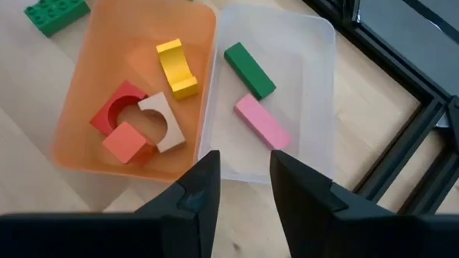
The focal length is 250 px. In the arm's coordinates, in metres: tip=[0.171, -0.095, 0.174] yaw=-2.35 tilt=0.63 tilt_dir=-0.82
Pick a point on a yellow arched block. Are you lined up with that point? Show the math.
Yellow arched block: at (182, 81)
Going straight down, the gripper lands at: (230, 179)
Error right in the picture ≈ -0.056 m
Error up in the picture ≈ 0.108 m
Picture right, in the arm's axes = (cos(yaw), sin(yaw)) = (cos(-2.35), sin(-2.35)) = (-0.703, -0.711)
Picture up, in the arm's axes = (-sin(yaw), cos(yaw)) = (0.711, -0.703)
Move = error right × picture right + error up × picture up = -0.056 × (-0.703, -0.711) + 0.108 × (0.711, -0.703) = (0.116, -0.036) m
Goal = tip + move = (0.171, -0.095) + (0.116, -0.036) = (0.287, -0.131) m
Length of the move = √(0.116² + (-0.036)²) = 0.121 m
Lined up (within 0.02 m)? 0.121 ≥ 0.02, so no
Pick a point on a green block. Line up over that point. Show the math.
Green block: at (58, 10)
Going straight down, the gripper lands at: (230, 179)
Error right in the picture ≈ -0.214 m
Error up in the picture ≈ 0.199 m
Picture right, in the arm's axes = (cos(yaw), sin(yaw)) = (cos(-2.35), sin(-2.35)) = (-0.703, -0.711)
Picture up, in the arm's axes = (-sin(yaw), cos(yaw)) = (0.711, -0.703)
Move = error right × picture right + error up × picture up = -0.214 × (-0.703, -0.711) + 0.199 × (0.711, -0.703) = (0.292, 0.012) m
Goal = tip + move = (0.171, -0.095) + (0.292, 0.012) = (0.463, -0.083) m
Length of the move = √(0.292² + 0.012²) = 0.292 m
Lined up to begin with (within 0.02 m)? 0.292 ≥ 0.02, so no
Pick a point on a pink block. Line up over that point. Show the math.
Pink block: at (256, 117)
Going straight down, the gripper lands at: (230, 179)
Error right in the picture ≈ 0.032 m
Error up in the picture ≈ 0.072 m
Picture right, in the arm's axes = (cos(yaw), sin(yaw)) = (cos(-2.35), sin(-2.35)) = (-0.703, -0.711)
Picture up, in the arm's axes = (-sin(yaw), cos(yaw)) = (0.711, -0.703)
Move = error right × picture right + error up × picture up = 0.032 × (-0.703, -0.711) + 0.072 × (0.711, -0.703) = (0.029, -0.073) m
Goal = tip + move = (0.171, -0.095) + (0.029, -0.073) = (0.200, -0.168) m
Length of the move = √(0.029² + (-0.073)²) = 0.079 m
Lined up to begin with (within 0.02 m)? 0.079 ≥ 0.02, so no
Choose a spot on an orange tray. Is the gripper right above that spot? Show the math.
Orange tray: at (137, 20)
Going straight down, the gripper lands at: (230, 179)
Error right in the picture ≈ -0.113 m
Error up in the picture ≈ 0.185 m
Picture right, in the arm's axes = (cos(yaw), sin(yaw)) = (cos(-2.35), sin(-2.35)) = (-0.703, -0.711)
Picture up, in the arm's axes = (-sin(yaw), cos(yaw)) = (0.711, -0.703)
Move = error right × picture right + error up × picture up = -0.113 × (-0.703, -0.711) + 0.185 × (0.711, -0.703) = (0.211, -0.050) m
Goal = tip + move = (0.171, -0.095) + (0.211, -0.050) = (0.382, -0.145) m
Length of the move = √(0.211² + (-0.050)²) = 0.217 m
Lined up (within 0.02 m)? 0.217 ≥ 0.02, so no
